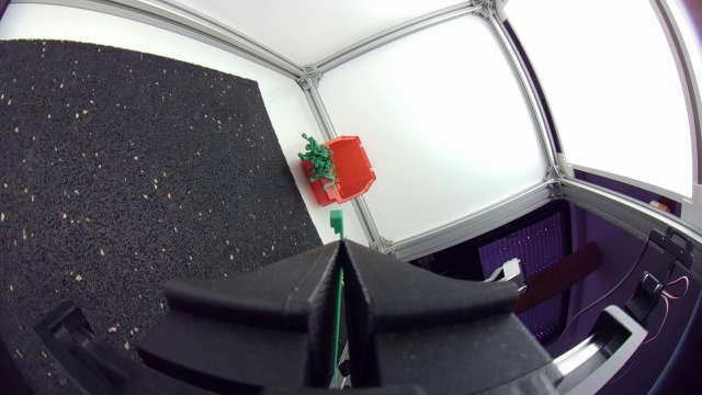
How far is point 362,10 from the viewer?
1.932 feet

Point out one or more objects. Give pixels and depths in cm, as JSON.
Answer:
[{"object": "red box", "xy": [349, 169], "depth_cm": 75.6}]

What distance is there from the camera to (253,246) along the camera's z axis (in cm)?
33.3

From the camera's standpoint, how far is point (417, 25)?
719mm

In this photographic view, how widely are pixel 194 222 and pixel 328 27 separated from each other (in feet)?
2.071

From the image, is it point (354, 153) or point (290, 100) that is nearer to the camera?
point (290, 100)

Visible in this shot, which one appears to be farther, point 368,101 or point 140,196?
point 368,101

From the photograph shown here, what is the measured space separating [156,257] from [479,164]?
895 mm

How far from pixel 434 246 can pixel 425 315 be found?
0.877 m

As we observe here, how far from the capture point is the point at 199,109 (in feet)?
1.042

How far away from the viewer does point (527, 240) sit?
219.1 cm

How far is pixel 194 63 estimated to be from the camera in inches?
13.65

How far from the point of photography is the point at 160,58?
0.847 ft

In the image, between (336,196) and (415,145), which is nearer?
(336,196)

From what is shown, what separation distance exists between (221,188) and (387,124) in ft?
2.129

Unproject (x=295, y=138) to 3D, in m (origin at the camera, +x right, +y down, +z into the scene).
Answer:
(-0.118, -0.105, 0.640)

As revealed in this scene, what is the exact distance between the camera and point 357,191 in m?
0.620

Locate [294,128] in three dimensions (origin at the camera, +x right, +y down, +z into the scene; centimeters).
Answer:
(-12.6, -13.6, 66.0)
